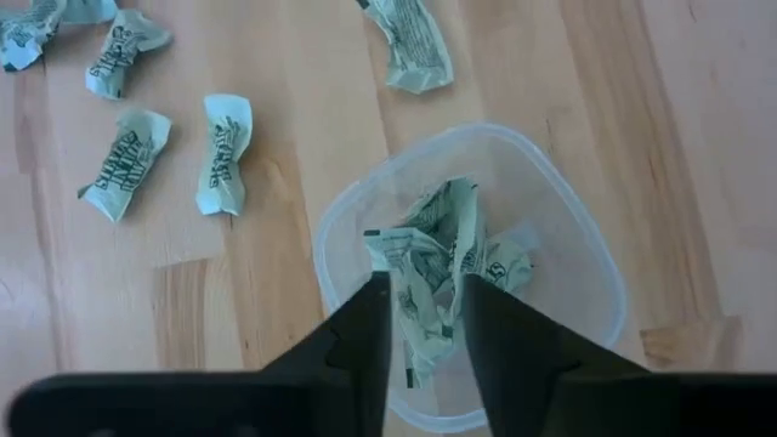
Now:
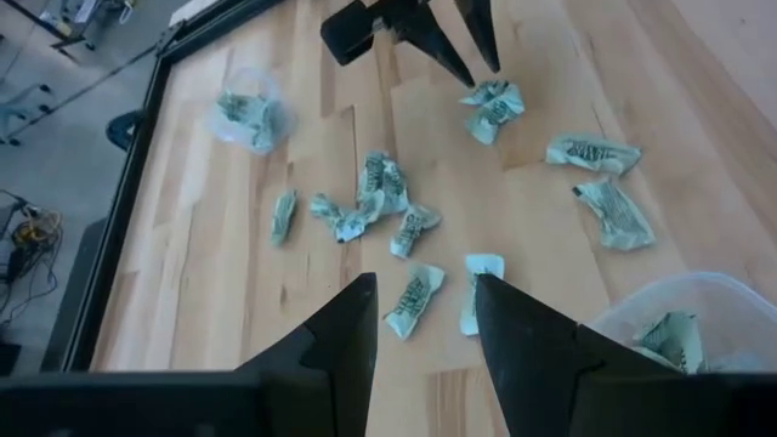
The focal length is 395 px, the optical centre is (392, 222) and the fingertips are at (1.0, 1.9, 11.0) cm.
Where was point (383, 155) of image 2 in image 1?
out of view
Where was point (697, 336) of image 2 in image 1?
[474, 212]
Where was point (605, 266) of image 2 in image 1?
[389, 115]
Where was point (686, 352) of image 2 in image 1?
[460, 233]
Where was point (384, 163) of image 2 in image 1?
out of view
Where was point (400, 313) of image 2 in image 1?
[105, 186]
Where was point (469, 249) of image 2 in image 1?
[212, 87]
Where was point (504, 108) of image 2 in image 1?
out of view
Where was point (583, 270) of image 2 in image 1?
[362, 120]
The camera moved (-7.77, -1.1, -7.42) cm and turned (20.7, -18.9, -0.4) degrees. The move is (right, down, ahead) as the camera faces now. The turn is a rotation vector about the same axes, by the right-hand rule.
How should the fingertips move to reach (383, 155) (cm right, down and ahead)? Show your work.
Match in image 1: out of view, so can't triangulate
Depth by eye ≈ 36.6 cm
Right of the camera = (x - centre x) * depth / focal length = (383 - 392) * 36.6 / 395 = -0.8 cm
Down from the camera = (y - centre y) * depth / focal length = (155 - 222) * 36.6 / 395 = -6.2 cm
From the fingertips = (right, down, depth) - fingertips = (-0.8, -6.2, 36.6) - (1.0, 1.9, 11.0) = (-1.8, -8.1, 25.6) cm
If I closed now, would that point be between the fingertips? no
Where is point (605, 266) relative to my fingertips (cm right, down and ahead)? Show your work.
Match in image 1: (389, 115)
Lens distortion: small
Corrected for the turn = (389, 115) rotated by (-20.7, 18.9, 0.4) degrees = (524, 260)
Parallax in x = 524 - 605 = -81 px
Pixels from centre = 524 - 392 = 132 px
Depth = (focal length * move right - pixels from centre * move ahead) / parallax = (395 * (-7.77) - 132 * (-7.42)) / (-81) = (-3069.15 - (-979.44)) / (-81) = -2089.71 / (-81) = 25.8 cm
Right of the camera = (x - centre x) * depth / focal length = (605 - 392) * 25.8 / 395 = 13.9 cm
Down from the camera = (y - centre y) * depth / focal length = (266 - 222) * 25.8 / 395 = 2.9 cm
From the fingertips = (right, down, depth) - fingertips = (13.9, 2.9, 25.8) - (1.0, 1.9, 11.0) = (12.9, 1.0, 14.8) cm
If I closed now, would that point be between the fingertips? no
